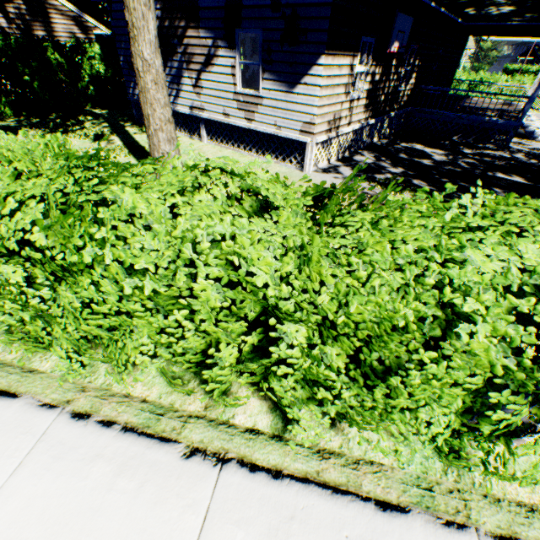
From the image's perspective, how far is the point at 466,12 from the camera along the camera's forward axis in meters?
11.8

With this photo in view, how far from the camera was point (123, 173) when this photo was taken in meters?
2.71

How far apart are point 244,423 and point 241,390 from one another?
1.22 feet

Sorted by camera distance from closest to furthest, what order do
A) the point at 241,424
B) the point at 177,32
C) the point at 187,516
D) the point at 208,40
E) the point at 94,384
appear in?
1. the point at 187,516
2. the point at 241,424
3. the point at 94,384
4. the point at 208,40
5. the point at 177,32

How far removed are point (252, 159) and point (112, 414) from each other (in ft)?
29.4

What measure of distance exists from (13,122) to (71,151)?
14.5m

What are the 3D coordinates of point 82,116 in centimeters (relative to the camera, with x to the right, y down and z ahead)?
(-949, -778, 1365)

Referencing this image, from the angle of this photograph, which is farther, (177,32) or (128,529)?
(177,32)

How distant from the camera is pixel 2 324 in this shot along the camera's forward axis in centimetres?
284

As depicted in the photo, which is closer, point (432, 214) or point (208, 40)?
point (432, 214)

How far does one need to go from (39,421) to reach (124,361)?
1.15 m

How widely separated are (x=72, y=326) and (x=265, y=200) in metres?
2.18

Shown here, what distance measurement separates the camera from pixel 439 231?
2252 millimetres

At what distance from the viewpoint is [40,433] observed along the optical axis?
2654 mm

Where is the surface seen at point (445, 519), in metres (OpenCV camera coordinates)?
(1.49, 2.12, 2.30)

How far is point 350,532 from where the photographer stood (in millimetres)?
2207

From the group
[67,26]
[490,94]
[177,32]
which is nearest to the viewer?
[177,32]

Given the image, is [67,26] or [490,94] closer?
[490,94]

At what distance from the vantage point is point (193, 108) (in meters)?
10.6

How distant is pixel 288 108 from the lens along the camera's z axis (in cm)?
826

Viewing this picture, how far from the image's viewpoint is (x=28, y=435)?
263 centimetres

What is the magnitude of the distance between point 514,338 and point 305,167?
8.25 meters

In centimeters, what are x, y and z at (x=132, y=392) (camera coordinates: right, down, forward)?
(-158, 141, 310)
